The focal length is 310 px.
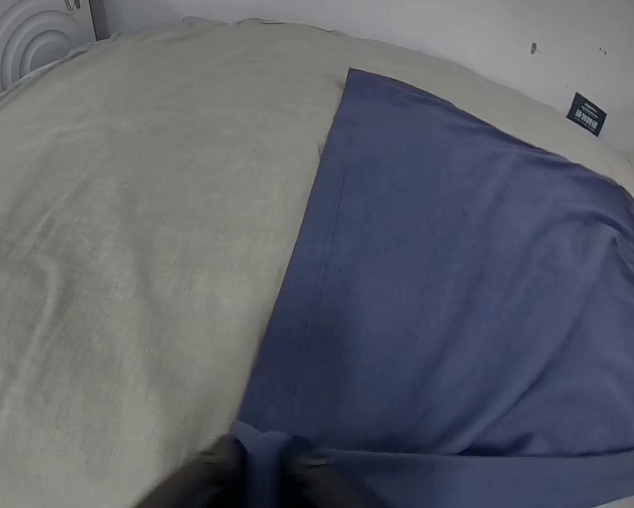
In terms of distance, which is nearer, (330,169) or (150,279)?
(150,279)

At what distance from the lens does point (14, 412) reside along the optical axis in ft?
0.27

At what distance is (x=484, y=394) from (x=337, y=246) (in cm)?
11.1

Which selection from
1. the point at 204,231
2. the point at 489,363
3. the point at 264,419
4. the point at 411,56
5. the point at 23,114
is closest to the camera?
the point at 264,419

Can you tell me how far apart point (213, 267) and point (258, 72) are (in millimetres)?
343

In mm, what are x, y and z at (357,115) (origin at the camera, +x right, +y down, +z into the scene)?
(45, -143, 303)

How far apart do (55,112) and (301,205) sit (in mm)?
375

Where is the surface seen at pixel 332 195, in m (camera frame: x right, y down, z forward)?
(0.011, -0.039, 0.206)

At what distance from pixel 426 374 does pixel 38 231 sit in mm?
257

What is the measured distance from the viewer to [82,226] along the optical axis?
16.4cm

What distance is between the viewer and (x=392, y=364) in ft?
0.44

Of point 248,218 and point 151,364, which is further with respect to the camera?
point 248,218

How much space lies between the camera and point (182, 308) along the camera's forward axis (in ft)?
0.45

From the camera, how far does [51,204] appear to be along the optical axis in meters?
0.17

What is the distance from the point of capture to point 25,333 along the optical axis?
11.1 centimetres

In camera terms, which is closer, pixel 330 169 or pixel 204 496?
pixel 204 496

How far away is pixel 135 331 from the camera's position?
126mm

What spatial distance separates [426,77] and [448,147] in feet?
1.09

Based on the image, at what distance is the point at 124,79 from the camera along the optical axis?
1.177 ft

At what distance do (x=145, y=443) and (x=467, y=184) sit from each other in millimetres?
286

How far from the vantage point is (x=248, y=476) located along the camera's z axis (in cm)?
7.8

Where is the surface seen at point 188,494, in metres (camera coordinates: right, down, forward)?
(-0.030, 0.058, 0.055)

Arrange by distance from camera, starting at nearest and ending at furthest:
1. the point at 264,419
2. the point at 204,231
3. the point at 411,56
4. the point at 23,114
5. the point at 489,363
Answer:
the point at 264,419 < the point at 489,363 < the point at 204,231 < the point at 23,114 < the point at 411,56
